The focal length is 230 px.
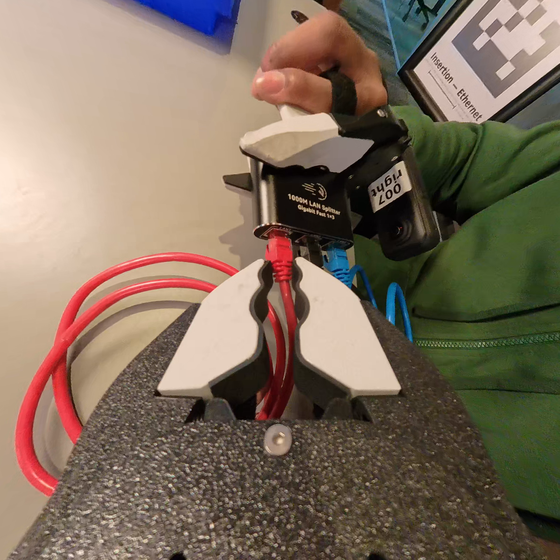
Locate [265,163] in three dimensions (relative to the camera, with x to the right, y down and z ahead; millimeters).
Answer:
(-8, -66, 133)

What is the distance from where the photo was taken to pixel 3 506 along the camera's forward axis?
113 mm

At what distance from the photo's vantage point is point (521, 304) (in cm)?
24.5

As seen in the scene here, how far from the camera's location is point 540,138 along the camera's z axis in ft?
0.980

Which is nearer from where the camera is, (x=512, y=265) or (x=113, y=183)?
(x=113, y=183)

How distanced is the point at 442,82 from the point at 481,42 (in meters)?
0.070

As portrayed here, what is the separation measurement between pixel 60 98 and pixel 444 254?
17.34 inches

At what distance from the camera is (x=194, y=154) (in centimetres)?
21.8

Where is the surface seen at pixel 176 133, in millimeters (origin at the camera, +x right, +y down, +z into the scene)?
(-96, -137, 219)

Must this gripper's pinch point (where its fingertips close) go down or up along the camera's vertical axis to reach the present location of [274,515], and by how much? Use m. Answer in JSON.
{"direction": "down", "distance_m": 0.050}

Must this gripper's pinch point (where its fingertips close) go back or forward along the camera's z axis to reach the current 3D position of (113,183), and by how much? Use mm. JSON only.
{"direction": "forward", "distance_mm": 39}

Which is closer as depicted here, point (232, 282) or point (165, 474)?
point (165, 474)

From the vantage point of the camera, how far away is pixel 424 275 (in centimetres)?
32.7

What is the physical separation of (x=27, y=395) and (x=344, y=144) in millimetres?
222

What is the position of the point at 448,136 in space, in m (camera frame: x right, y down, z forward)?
(0.227, -0.193, 0.318)

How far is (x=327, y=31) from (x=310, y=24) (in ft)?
0.033

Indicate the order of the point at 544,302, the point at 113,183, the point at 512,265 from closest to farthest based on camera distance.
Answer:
the point at 113,183
the point at 544,302
the point at 512,265

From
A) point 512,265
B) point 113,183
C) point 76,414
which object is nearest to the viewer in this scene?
point 76,414

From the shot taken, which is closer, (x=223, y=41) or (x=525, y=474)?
(x=525, y=474)

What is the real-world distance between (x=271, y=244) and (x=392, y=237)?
127 mm

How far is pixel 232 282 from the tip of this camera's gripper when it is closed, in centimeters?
4.5

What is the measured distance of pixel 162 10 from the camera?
0.258 metres

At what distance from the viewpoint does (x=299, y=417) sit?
0.177m

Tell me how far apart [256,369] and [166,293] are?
12.7 centimetres

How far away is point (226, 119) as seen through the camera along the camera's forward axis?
0.247 metres

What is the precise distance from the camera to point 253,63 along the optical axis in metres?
0.292

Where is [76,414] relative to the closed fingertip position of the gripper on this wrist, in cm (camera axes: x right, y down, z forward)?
(-11.4, 8.6, -1.1)
